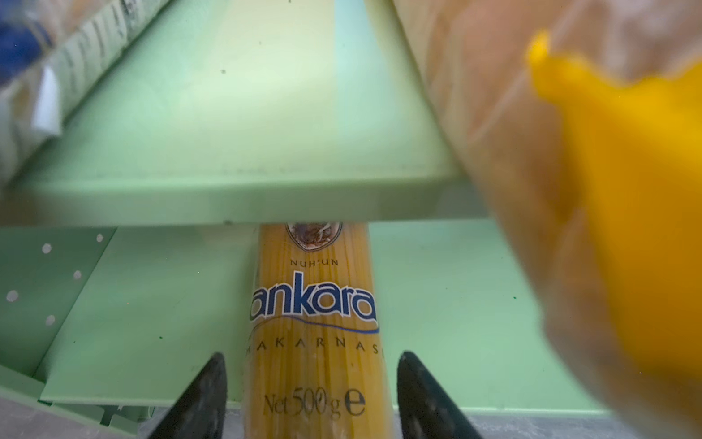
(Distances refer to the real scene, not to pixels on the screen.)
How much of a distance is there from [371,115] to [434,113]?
1.3 centimetres

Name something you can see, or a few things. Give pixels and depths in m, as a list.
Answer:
- Ankara pack (312,306): 0.161 m

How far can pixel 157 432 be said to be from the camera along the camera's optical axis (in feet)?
0.203

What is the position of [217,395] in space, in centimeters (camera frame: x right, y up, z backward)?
(-3.6, -4.3, -7.8)

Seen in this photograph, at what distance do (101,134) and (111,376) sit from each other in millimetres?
173

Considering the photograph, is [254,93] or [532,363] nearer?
[254,93]

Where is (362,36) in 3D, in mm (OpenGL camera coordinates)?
(3, 50, -86)

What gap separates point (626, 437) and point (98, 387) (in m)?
0.382

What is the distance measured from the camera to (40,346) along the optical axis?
164 millimetres

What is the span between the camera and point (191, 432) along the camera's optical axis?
6.4 centimetres

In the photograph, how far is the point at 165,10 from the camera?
0.102 m

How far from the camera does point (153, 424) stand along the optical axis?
25.7 centimetres

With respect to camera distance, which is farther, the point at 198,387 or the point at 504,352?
the point at 504,352

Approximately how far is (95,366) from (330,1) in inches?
8.69

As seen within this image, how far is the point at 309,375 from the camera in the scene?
14.1 centimetres

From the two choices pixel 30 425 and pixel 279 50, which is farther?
pixel 30 425

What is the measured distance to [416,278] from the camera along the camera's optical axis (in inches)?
8.33

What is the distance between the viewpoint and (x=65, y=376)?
0.162 m
